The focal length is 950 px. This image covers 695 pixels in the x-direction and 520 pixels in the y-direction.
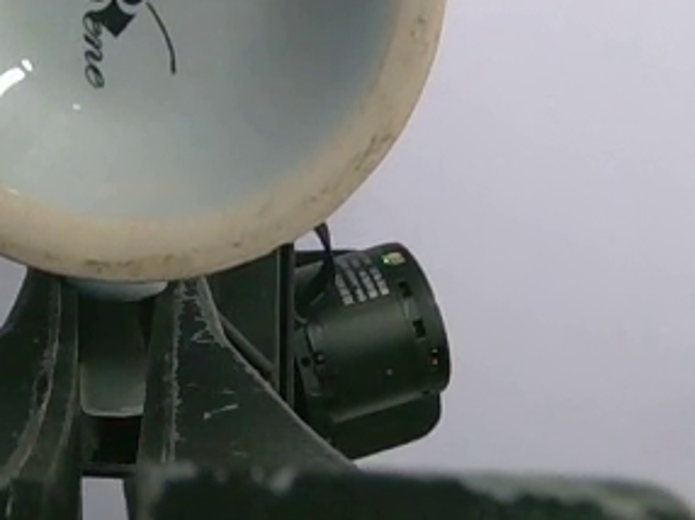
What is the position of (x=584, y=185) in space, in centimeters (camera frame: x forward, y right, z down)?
(82.5, 19.1, -6.3)

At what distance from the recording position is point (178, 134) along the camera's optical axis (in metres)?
0.10

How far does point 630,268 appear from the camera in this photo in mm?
845

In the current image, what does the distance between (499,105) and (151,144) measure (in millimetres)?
721

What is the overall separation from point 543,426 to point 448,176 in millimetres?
227

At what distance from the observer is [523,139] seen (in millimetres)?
809

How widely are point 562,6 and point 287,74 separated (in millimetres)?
738

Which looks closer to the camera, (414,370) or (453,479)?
(453,479)

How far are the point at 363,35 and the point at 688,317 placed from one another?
810 millimetres

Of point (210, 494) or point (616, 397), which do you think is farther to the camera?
point (616, 397)

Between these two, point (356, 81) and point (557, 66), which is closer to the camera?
point (356, 81)

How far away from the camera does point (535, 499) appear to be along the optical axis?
1.41 inches

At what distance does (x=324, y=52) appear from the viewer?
10.4 centimetres

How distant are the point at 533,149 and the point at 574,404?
0.22 m

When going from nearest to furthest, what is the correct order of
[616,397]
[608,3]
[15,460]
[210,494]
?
[210,494]
[15,460]
[608,3]
[616,397]

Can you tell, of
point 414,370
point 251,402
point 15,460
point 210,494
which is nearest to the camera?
point 210,494

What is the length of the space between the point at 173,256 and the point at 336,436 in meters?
0.25

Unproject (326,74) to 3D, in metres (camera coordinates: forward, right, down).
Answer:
(0.104, -0.002, -0.020)

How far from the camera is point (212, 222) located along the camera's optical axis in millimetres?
101

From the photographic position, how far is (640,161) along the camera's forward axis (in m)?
0.83

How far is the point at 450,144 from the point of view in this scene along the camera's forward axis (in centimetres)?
79.9

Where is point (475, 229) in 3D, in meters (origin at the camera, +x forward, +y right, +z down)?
(0.816, 0.102, -0.027)

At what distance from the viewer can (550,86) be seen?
0.81 meters
